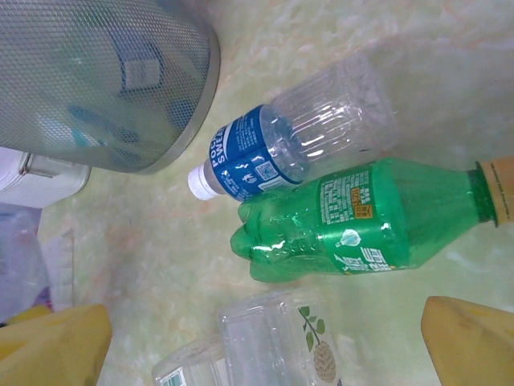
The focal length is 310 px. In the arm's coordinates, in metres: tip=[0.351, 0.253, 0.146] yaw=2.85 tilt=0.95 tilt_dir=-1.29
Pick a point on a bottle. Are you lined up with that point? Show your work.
Bottle: pixel (382, 215)
Going straight down, the gripper lands at: (394, 304)
Error right in the image ≈ 0.018 m (as if seen from straight overhead; perspective puts the point's pixel left of the landing spot)
Error up in the image ≈ 0.041 m
Image right, in the arm's axes = (cos(yaw), sin(yaw)) = (cos(2.85), sin(2.85)) = (-0.958, 0.287)
Image up, in the arm's axes = (-sin(yaw), cos(yaw)) = (-0.287, -0.958)
Move = error right · image right + error up · image up = 0.018 · (-0.958, 0.287) + 0.041 · (-0.287, -0.958) = (-0.029, -0.034) m
Target = tip + move = (0.351, 0.253) + (-0.029, -0.034) = (0.322, 0.219) m
Distance to move = √((-0.029)² + (-0.034)²) = 0.045 m
Lined up (within 0.02 m)? 0.045 ≥ 0.02, so no
